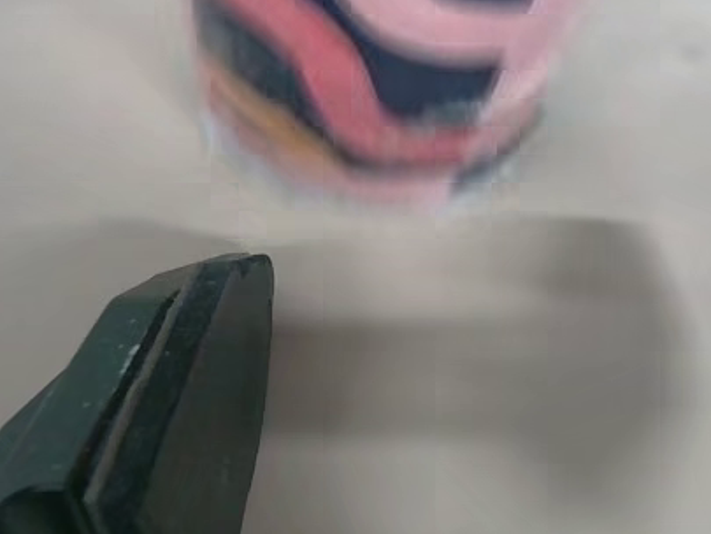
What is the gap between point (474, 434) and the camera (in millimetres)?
96

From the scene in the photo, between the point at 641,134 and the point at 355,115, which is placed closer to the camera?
the point at 355,115

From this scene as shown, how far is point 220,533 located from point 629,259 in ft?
0.239

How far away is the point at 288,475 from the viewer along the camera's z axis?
0.092 meters

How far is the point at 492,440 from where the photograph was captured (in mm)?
96

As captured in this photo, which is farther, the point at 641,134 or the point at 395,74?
the point at 641,134

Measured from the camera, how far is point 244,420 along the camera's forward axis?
0.275ft

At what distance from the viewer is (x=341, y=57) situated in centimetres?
8.0

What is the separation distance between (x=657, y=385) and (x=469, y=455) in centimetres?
3.1

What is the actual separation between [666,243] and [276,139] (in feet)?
0.214

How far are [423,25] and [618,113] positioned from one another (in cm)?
6.2

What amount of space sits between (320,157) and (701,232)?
0.065 meters

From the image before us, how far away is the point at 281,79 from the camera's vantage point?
0.286 ft

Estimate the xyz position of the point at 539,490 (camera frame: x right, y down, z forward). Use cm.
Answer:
(2.5, 3.0, 9.3)

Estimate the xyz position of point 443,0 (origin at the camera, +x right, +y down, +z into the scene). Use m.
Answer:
(0.009, -0.028, 0.071)

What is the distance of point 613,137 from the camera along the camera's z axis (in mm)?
118

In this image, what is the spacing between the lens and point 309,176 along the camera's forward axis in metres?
0.105

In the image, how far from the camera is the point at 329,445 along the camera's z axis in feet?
0.308

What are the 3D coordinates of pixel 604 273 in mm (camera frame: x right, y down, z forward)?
(40, 1, 107)
